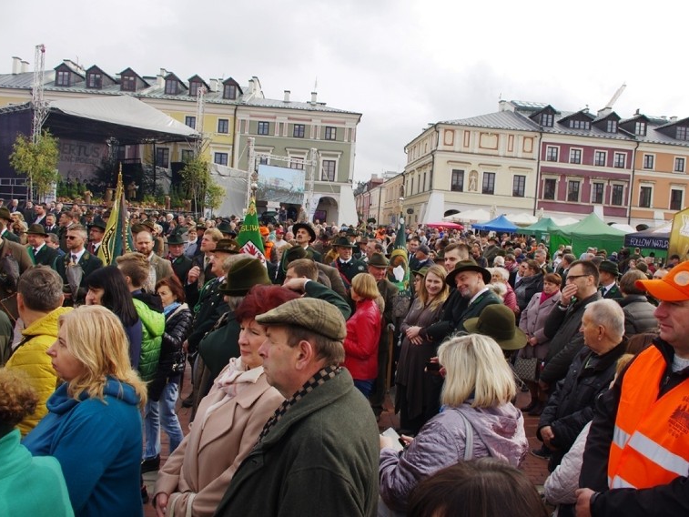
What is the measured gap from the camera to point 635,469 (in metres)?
2.26

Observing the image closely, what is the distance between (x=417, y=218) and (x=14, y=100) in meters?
37.2

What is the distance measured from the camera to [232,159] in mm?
50667

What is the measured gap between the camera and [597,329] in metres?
3.94

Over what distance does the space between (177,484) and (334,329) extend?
123 centimetres

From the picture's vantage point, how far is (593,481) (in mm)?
2544

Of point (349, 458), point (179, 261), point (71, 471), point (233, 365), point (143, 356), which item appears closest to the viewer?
point (349, 458)

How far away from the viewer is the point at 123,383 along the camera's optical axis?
2.70 meters

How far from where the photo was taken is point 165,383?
16.1ft

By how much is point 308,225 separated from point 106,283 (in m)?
4.72

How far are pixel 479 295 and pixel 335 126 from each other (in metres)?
46.9

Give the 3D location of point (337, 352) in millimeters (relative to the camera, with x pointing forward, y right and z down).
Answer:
(2160, -27, 353)

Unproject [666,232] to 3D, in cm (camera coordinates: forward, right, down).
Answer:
(1671, 949, -76)

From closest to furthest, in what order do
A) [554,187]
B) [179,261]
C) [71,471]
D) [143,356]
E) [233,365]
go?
[71,471] < [233,365] < [143,356] < [179,261] < [554,187]

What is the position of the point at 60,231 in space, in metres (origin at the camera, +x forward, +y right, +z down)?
(12.66, -6.15, -0.58)

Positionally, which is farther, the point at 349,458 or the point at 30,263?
the point at 30,263

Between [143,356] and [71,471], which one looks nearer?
[71,471]

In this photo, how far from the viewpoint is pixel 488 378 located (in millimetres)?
2718

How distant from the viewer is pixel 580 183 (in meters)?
51.6

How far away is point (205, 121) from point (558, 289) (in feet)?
155

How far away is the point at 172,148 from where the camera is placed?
126ft

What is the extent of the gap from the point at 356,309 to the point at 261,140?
151 feet

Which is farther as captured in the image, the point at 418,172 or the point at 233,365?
the point at 418,172
